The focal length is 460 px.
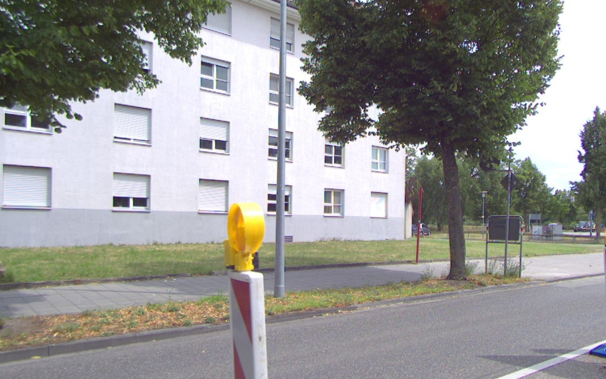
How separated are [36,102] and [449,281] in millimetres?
8989

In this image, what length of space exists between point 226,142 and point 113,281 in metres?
13.0

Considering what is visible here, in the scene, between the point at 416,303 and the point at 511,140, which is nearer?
the point at 416,303

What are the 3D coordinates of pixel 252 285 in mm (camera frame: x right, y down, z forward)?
(-1061, 1958, 9544)

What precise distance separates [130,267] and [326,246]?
952 cm

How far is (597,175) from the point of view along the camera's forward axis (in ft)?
141

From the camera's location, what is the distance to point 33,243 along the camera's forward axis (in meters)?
16.5

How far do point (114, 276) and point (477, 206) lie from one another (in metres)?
57.0

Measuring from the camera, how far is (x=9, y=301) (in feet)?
24.0

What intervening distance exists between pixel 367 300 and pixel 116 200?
541 inches

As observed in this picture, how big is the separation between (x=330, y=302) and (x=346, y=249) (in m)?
9.72

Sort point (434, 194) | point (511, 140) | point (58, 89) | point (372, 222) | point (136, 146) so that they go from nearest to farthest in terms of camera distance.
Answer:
1. point (58, 89)
2. point (511, 140)
3. point (136, 146)
4. point (372, 222)
5. point (434, 194)

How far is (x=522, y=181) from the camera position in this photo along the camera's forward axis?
70.9 m

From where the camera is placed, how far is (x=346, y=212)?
87.2ft

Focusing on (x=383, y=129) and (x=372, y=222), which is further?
(x=372, y=222)

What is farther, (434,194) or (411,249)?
(434,194)

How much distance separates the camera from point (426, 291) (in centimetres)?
962

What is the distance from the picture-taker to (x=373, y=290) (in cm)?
928

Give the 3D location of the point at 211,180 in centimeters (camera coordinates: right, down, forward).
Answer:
(-429, -40, 2132)

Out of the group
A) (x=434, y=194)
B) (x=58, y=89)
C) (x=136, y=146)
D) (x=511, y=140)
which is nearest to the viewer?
(x=58, y=89)

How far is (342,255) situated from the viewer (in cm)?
1514

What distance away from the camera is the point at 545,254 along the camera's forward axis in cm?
1956

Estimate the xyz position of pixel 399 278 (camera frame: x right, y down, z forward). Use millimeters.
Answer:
(2376, 2091, 11094)
